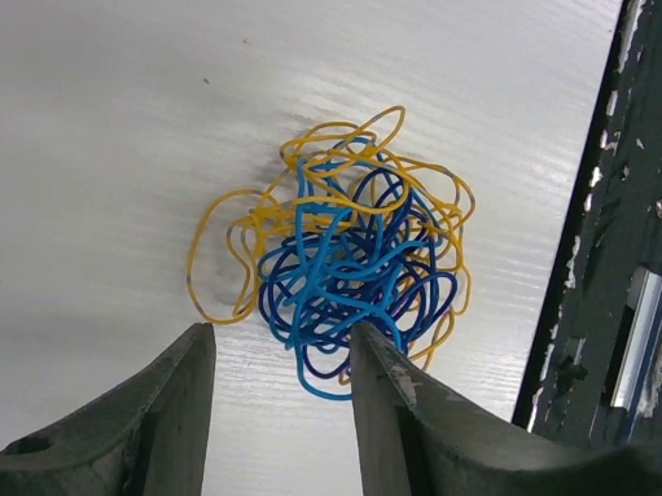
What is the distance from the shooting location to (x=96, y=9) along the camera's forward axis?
0.607 feet

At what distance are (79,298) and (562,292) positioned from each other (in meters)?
0.21

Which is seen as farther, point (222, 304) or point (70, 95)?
point (222, 304)

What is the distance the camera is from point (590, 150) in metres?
0.27

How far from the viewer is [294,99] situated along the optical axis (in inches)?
8.41

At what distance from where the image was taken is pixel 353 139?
0.22m

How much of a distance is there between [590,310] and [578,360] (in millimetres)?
25

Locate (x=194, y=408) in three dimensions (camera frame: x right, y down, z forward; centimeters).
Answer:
(-2.6, 3.1, 10.5)

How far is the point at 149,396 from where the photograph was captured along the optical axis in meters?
0.09

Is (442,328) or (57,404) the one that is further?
(442,328)

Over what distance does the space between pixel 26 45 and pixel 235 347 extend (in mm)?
129

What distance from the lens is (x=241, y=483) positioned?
8.78 inches

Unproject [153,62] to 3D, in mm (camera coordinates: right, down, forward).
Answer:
(-62, -65, 194)

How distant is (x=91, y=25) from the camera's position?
0.18 meters

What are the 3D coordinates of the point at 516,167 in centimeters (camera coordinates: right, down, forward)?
(8.1, -3.5, 25.4)

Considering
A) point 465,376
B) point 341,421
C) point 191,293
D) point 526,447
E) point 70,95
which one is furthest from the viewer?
point 465,376

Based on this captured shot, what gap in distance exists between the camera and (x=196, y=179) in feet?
0.67

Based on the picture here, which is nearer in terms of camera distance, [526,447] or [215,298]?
[526,447]

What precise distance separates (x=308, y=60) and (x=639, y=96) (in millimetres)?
163

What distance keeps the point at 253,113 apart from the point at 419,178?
0.243 ft

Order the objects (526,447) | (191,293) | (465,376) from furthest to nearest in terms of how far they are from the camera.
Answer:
1. (465,376)
2. (191,293)
3. (526,447)

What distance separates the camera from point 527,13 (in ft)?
0.81

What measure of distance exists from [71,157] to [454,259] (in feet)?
0.52
